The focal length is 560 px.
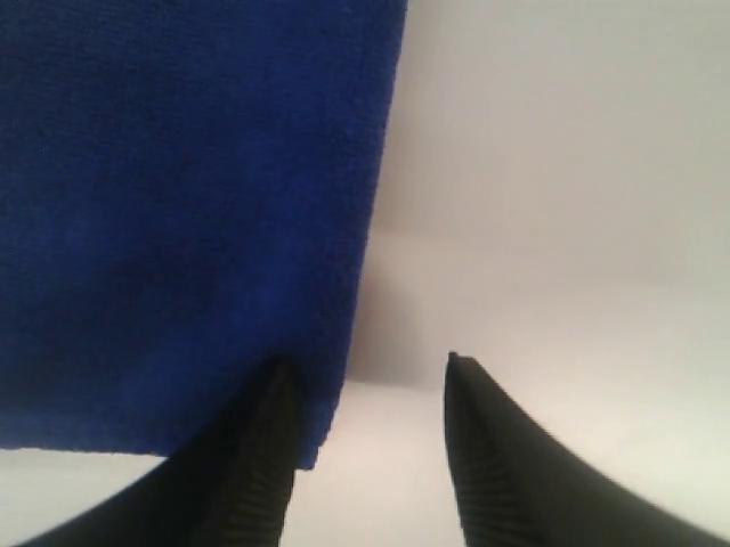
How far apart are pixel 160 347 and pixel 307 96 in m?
0.059

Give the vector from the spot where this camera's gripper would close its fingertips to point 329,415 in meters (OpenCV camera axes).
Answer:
(-0.009, 0.005, 0.003)

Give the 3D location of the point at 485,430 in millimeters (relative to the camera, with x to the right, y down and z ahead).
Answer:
(19, 28, 87)

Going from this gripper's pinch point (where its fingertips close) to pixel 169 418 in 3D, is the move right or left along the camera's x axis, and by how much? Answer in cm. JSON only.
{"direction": "left", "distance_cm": 4.2}

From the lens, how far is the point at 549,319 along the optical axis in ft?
0.441

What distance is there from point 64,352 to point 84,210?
2.9 cm

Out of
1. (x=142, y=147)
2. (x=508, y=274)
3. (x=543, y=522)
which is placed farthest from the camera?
(x=508, y=274)

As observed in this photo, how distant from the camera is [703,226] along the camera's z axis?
0.137 metres

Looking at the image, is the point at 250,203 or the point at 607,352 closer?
the point at 250,203

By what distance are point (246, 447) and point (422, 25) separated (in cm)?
9.1

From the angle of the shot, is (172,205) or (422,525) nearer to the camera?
(172,205)

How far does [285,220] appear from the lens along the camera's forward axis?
115mm

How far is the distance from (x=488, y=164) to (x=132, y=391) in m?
0.090

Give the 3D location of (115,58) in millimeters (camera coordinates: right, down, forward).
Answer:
(-47, -36, 107)

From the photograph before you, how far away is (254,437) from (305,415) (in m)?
0.038

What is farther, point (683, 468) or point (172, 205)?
point (683, 468)

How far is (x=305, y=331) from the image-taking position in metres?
0.118

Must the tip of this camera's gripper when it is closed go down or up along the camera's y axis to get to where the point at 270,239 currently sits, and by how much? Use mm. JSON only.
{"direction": "up", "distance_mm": 34}

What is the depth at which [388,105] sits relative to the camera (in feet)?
0.379

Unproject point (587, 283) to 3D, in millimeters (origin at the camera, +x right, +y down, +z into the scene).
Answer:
(54, 8, 135)

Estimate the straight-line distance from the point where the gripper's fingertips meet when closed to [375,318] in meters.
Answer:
0.018

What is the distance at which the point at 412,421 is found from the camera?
0.133 metres

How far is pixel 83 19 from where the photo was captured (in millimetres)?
106

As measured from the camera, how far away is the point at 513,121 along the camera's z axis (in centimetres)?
12.6

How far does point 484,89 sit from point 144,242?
0.079 m

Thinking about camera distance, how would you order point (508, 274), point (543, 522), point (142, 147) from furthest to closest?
point (508, 274)
point (142, 147)
point (543, 522)

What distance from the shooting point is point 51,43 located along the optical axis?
10.5cm
